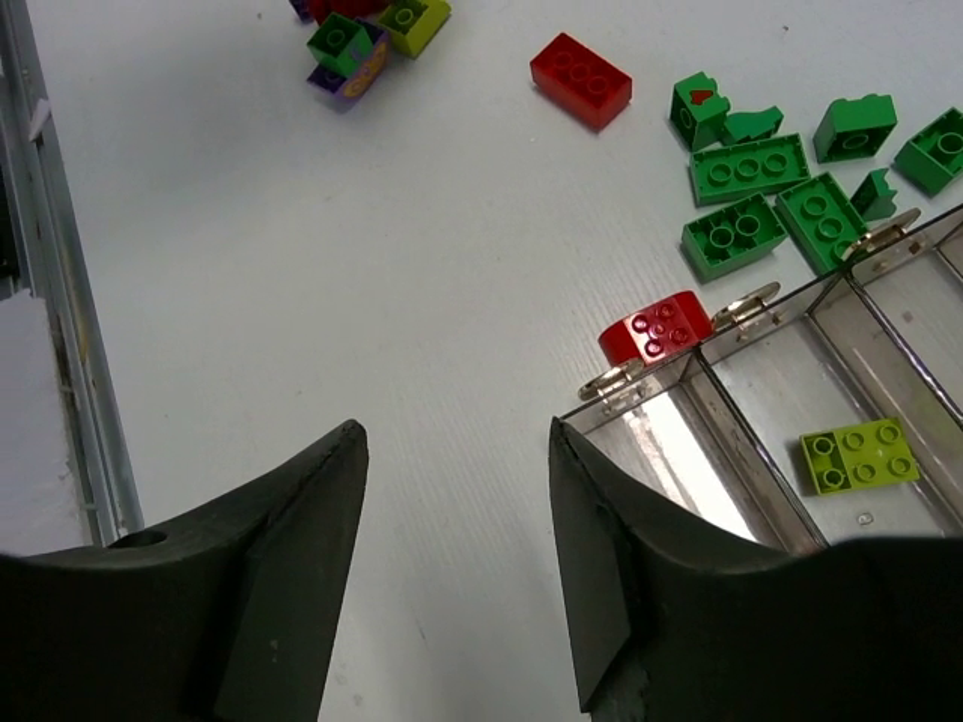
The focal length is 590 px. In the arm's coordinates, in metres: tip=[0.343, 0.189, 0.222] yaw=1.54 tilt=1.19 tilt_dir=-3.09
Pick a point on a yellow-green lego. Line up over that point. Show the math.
Yellow-green lego: pixel (856, 456)
Going straight down, the gripper lands at: (540, 501)
Offset right in the picture ≈ 0.163 m
Offset up in the picture ≈ 0.019 m
Picture right, in the arm's axes = (cos(yaw), sin(yaw)) = (cos(1.54), sin(1.54)) = (0.031, 1.000)
Picture up, in the arm's axes = (-sin(yaw), cos(yaw)) = (-1.000, 0.031)
Move = offset right * picture right + offset up * picture up = 0.163 * (0.031, 1.000) + 0.019 * (-1.000, 0.031) = (-0.014, 0.164) m
Goal = tip + move = (0.343, 0.189) + (-0.014, 0.164) = (0.329, 0.353) m
Length of the move = sqrt((-0.014)^2 + 0.164^2) = 0.165 m
Lined up before moving (within 0.02 m)? 0.165 >= 0.02, so no
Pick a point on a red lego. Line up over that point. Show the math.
Red lego: pixel (655, 328)
Going straight down, the gripper lands at: (540, 501)
Offset right in the picture ≈ 0.069 m
Offset up in the picture ≈ 0.094 m
Picture right, in the arm's axes = (cos(yaw), sin(yaw)) = (cos(1.54), sin(1.54)) = (0.031, 1.000)
Picture up, in the arm's axes = (-sin(yaw), cos(yaw)) = (-1.000, 0.031)
Move = offset right * picture right + offset up * picture up = 0.069 * (0.031, 1.000) + 0.094 * (-1.000, 0.031) = (-0.092, 0.072) m
Goal = tip + move = (0.343, 0.189) + (-0.092, 0.072) = (0.251, 0.261) m
Length of the move = sqrt((-0.092)^2 + 0.072^2) = 0.117 m
Lined up before moving (within 0.02 m)? 0.117 >= 0.02, so no
